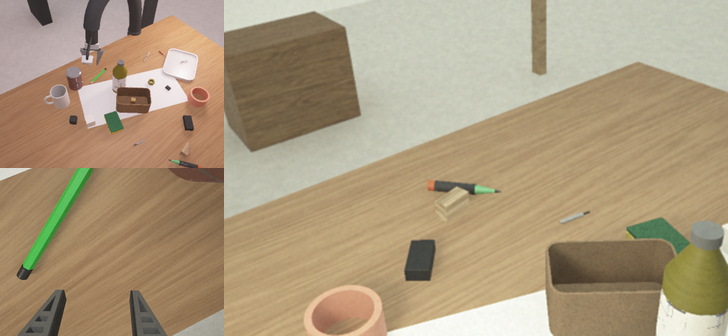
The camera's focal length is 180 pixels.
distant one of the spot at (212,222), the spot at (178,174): spot at (212,222)
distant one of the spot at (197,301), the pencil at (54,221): spot at (197,301)
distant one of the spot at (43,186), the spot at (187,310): spot at (187,310)
